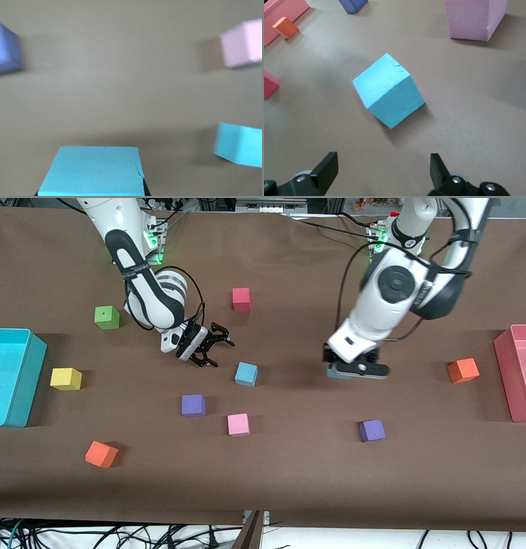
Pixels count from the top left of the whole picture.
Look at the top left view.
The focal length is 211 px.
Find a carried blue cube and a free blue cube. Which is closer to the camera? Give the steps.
Carried blue cube: at (92, 190), depth ~ 11.9 cm
Free blue cube: at (246, 144), depth ~ 33.0 cm
Depths: 11.9 < 33.0
Answer: carried blue cube
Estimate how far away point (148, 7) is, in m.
0.371
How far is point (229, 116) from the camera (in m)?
0.388
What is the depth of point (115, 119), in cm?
37.5
